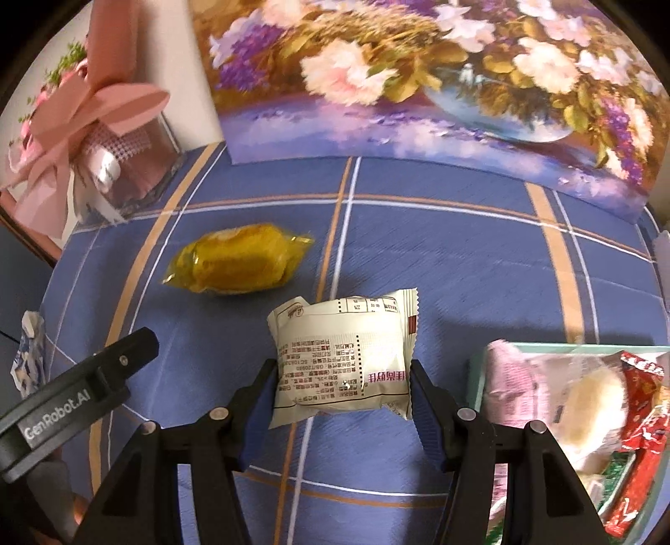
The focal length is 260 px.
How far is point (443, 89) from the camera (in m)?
0.164
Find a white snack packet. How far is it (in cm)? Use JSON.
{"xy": [341, 356], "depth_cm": 10.6}
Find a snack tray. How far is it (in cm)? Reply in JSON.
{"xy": [478, 369], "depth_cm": 12.7}
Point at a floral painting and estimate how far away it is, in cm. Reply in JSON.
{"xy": [419, 84], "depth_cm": 16.7}
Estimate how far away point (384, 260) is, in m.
0.189
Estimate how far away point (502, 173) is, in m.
0.215
